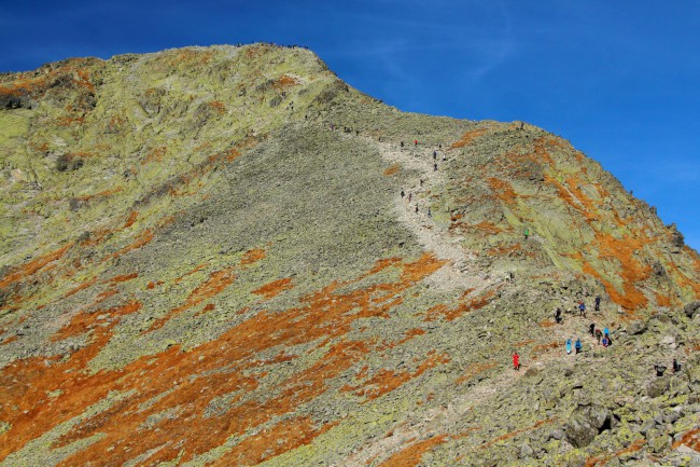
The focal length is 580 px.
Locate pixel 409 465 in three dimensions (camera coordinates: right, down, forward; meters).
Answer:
(2.93, 11.37, 28.64)

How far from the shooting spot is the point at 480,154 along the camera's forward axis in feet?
257

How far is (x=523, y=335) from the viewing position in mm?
41812

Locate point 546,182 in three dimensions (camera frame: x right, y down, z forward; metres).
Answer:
(23.69, -6.10, 70.31)

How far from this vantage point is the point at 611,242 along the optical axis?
2520 inches

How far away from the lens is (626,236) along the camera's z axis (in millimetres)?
65688

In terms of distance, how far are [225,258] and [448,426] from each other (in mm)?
45204

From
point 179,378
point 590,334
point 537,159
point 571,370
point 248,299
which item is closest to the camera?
point 571,370

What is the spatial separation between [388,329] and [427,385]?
10.0 metres

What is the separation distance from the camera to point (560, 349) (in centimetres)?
3903

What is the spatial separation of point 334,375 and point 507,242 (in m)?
23.7

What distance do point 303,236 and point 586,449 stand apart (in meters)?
51.7

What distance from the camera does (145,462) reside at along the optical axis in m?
39.7

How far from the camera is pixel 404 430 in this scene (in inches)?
1320

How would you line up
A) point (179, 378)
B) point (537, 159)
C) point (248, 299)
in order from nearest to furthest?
1. point (179, 378)
2. point (248, 299)
3. point (537, 159)

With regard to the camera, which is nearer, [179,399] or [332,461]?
[332,461]

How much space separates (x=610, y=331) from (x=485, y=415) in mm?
15414

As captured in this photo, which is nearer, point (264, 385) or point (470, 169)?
point (264, 385)

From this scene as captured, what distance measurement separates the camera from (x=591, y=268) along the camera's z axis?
194 feet

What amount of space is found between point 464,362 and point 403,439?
9.18 m

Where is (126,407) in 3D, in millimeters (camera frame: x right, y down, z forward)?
(-18747, 14546, 48938)

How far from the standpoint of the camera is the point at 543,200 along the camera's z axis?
67562mm

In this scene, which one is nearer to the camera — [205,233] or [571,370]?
[571,370]
